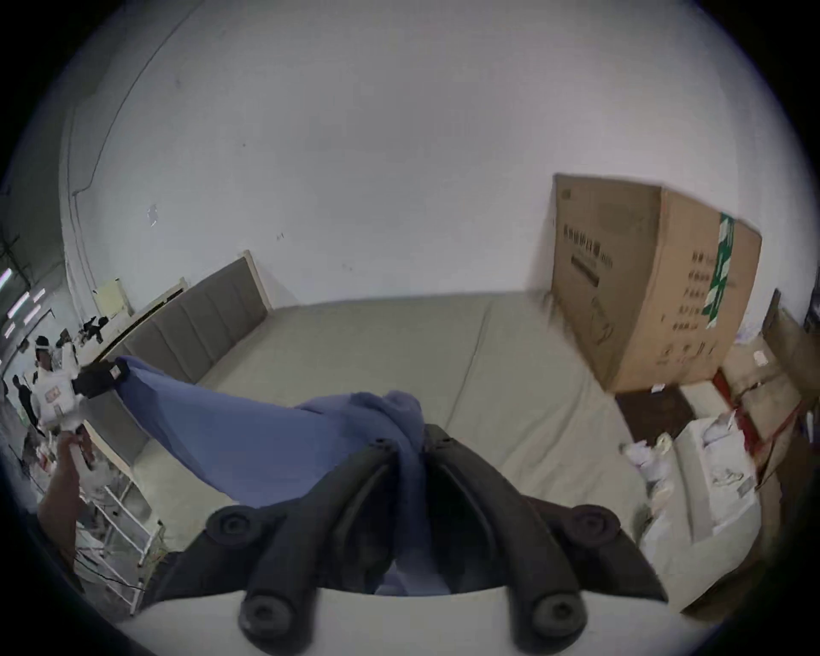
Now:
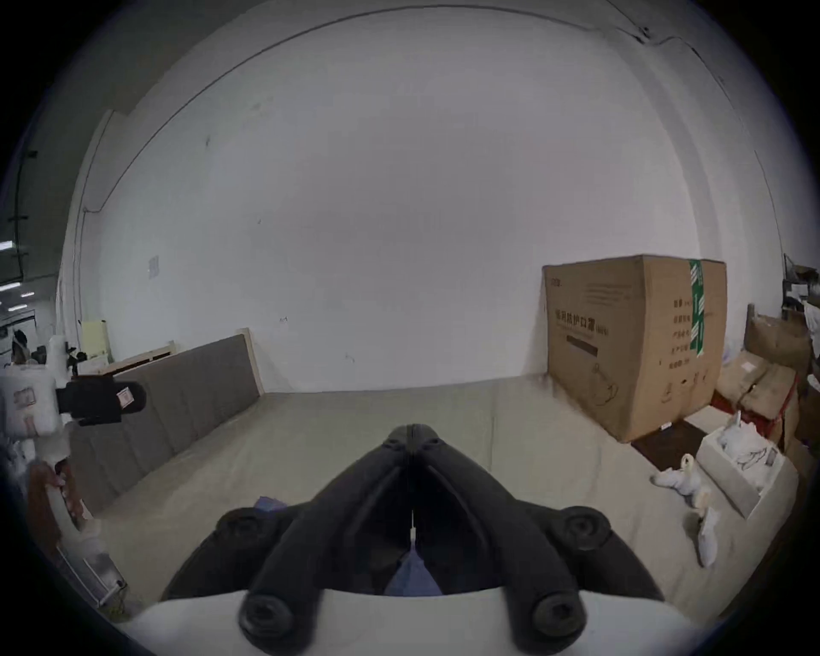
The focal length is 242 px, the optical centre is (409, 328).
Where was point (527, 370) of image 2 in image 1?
[530, 285]
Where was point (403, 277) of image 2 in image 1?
[395, 183]
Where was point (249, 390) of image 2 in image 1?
[257, 309]
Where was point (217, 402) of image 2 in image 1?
[227, 328]
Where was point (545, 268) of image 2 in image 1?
[556, 176]
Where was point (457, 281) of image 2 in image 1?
[455, 185]
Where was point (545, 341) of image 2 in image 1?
[552, 257]
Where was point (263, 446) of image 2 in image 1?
[266, 363]
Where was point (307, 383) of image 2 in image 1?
[310, 295]
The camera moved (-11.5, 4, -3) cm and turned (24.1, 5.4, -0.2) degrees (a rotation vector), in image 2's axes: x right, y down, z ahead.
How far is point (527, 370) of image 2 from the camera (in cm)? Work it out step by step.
Same point in image 1: (530, 285)
Lens distortion: too large to triangulate
Depth by eye ≈ 103.7 cm
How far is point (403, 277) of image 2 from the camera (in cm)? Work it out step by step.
Same point in image 1: (395, 183)
Lens distortion: too large to triangulate
Depth by eye ≈ 102.8 cm
